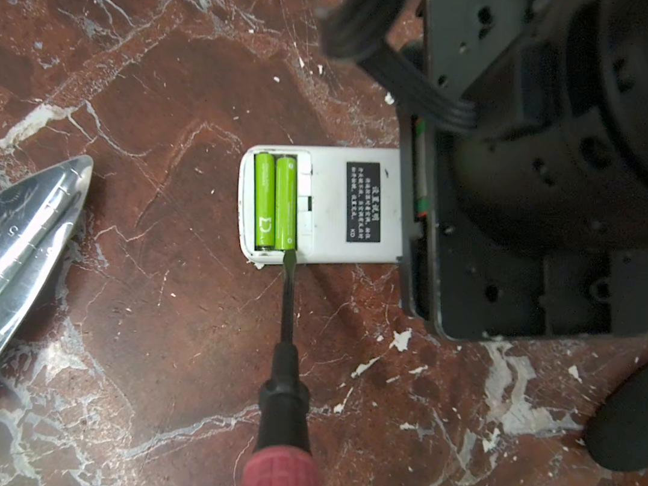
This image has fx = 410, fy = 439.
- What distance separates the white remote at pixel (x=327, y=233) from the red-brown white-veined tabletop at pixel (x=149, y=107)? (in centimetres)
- 11.8cm
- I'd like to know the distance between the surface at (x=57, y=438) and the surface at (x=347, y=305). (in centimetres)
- 15.7cm
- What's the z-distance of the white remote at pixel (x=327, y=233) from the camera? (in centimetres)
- 20.6cm
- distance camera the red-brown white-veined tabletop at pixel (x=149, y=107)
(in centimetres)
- 22.1cm
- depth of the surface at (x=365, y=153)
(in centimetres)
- 21.2cm
